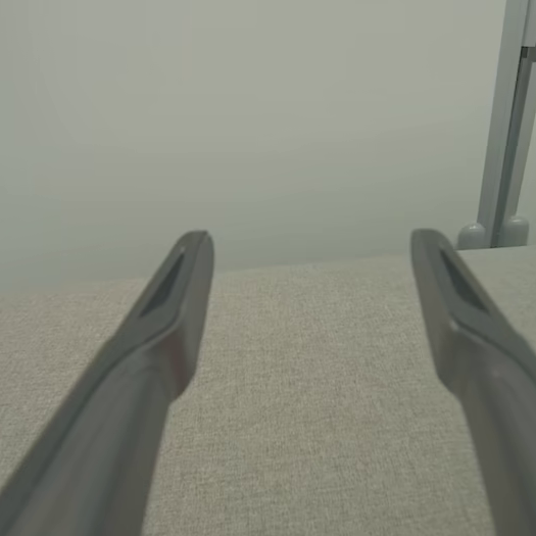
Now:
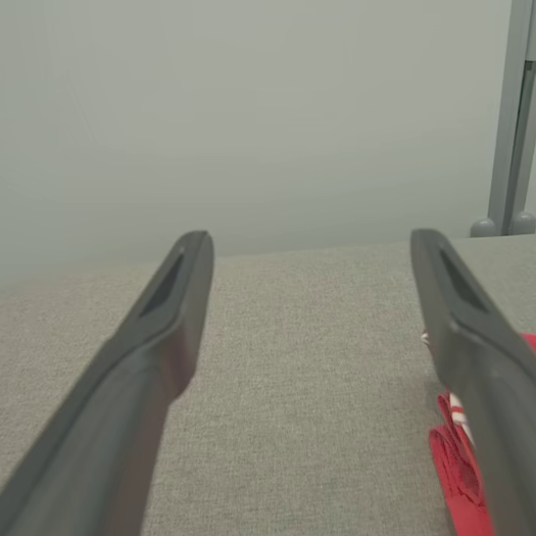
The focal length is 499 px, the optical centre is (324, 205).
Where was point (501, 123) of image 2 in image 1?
[494, 117]
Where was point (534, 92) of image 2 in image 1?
[531, 81]
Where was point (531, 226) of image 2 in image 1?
[523, 231]
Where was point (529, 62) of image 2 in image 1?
[526, 49]
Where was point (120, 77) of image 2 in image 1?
[52, 56]
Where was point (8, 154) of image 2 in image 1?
out of view
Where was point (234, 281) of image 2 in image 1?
hidden
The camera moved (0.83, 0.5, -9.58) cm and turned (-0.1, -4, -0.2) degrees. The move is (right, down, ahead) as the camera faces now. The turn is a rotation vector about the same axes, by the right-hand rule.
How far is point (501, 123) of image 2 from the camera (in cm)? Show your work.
Match in image 1: (494, 117)
Lens distortion: small
Corrected for the turn = (494, 117) rotated by (0.1, 4, 0.2) degrees = (534, 114)
Disparity in x = 534 - 501 = 33 px
Pixels from centre = 534 - 324 = 210 px
Depth = (focal length * move right - pixels from centre * move ahead) / disparity = (499 * 0.83 - 210 * (-9.58)) / 33 = (414.17 - (-2011.8)) / 33 = 2425.97 / 33 = 73.5 cm
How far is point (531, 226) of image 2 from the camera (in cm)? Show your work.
Match in image 1: (523, 231)
Lens distortion: small
Corrected for the turn = (523, 231) rotated by (0.1, 4, 0.2) degrees = (564, 232)
Disparity in x = 564 - 531 = 33 px
Pixels from centre = 564 - 324 = 240 px
Depth = (focal length * move right - pixels from centre * move ahead) / disparity = (499 * 0.83 - 240 * (-9.58)) / 33 = (414.17 - (-2299.2)) / 33 = 2713.37 / 33 = 82.2 cm
